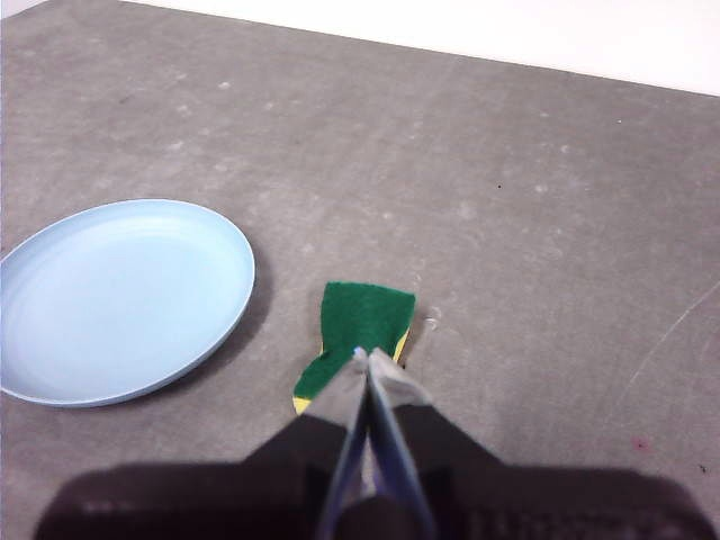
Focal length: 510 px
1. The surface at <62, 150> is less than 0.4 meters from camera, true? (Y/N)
N.
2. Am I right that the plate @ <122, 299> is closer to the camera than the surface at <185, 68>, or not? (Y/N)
Y.
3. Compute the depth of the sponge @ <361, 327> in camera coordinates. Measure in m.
It's about 0.343 meters away.
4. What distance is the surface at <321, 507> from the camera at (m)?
It's roughly 0.070 meters from the lens.
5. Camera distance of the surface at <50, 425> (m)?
The depth is 0.329 meters.
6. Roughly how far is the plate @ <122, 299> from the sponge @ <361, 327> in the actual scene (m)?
Looks like 0.195 meters.
